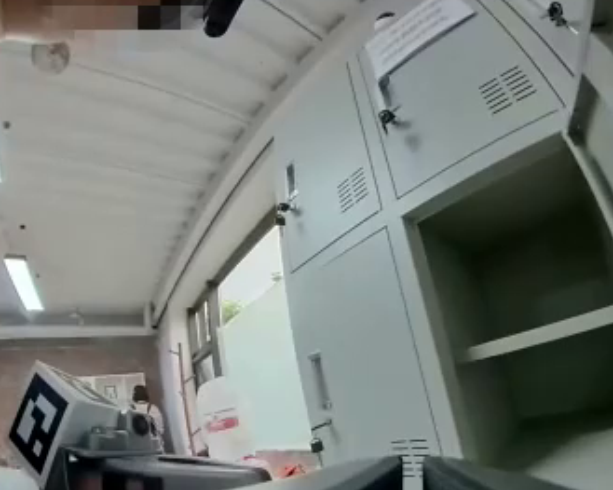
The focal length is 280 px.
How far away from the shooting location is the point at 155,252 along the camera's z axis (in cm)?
336.3

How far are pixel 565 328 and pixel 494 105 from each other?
0.311 m

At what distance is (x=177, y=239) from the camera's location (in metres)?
3.249

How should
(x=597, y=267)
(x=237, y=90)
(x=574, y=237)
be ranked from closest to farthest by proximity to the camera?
1. (x=597, y=267)
2. (x=574, y=237)
3. (x=237, y=90)

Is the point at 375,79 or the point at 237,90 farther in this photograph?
the point at 237,90

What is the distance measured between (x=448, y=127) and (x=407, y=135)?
0.243 feet

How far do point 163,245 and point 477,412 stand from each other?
3.515 m

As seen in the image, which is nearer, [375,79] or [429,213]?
[429,213]

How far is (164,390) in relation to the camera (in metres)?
3.968

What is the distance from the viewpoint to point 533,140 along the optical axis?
26.7cm

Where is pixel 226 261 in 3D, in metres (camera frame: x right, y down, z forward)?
(-0.875, 0.163, 3.238)

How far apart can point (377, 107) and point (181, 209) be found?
105.06 inches

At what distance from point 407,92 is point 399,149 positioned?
117mm

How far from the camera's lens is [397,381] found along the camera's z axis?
1.140ft

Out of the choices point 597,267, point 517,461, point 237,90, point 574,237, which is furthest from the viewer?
point 237,90

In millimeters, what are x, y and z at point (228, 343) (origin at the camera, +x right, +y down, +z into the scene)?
(-854, 979, 2922)

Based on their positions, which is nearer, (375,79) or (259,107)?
(375,79)

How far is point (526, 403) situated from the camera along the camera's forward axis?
0.406 metres

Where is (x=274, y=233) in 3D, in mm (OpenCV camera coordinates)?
(-273, -98, 2579)

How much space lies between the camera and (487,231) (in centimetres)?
45.7

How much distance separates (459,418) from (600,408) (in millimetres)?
385

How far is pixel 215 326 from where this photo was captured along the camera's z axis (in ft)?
10.687

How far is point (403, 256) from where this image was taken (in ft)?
1.274
